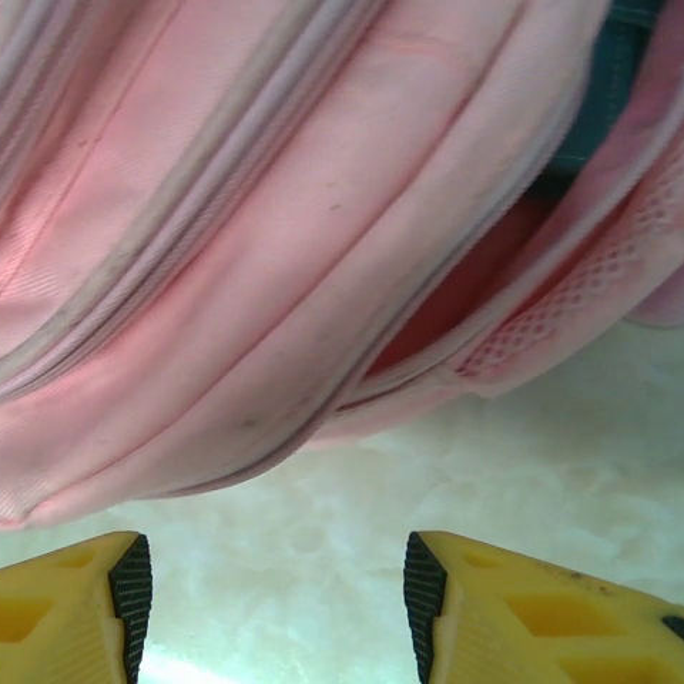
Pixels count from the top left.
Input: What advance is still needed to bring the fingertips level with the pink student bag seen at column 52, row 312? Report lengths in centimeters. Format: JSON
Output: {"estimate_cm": 3.8}
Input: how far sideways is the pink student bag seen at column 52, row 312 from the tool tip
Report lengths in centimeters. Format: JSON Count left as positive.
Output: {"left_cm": 4.6}
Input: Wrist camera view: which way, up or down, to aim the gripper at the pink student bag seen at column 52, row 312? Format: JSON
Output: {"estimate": "up"}
